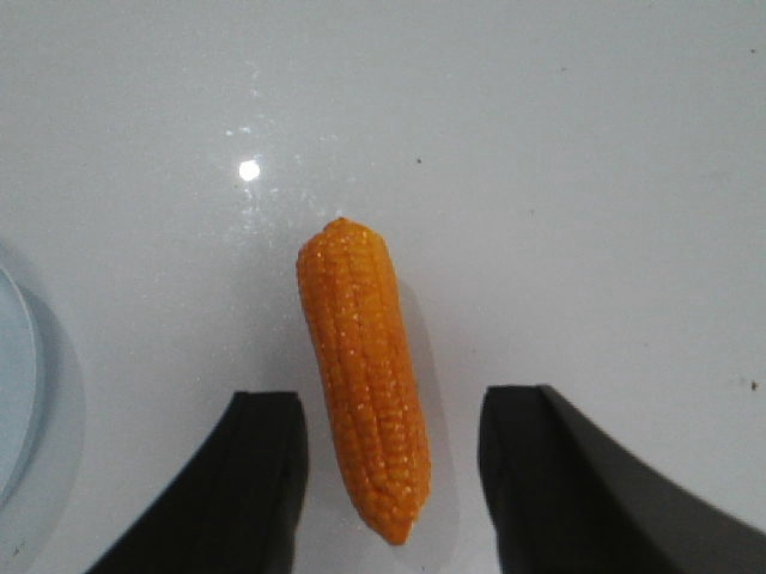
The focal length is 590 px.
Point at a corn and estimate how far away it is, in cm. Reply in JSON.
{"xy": [365, 372], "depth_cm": 24.5}
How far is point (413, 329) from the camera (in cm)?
29.0
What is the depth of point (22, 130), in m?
0.343
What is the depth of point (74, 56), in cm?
35.6
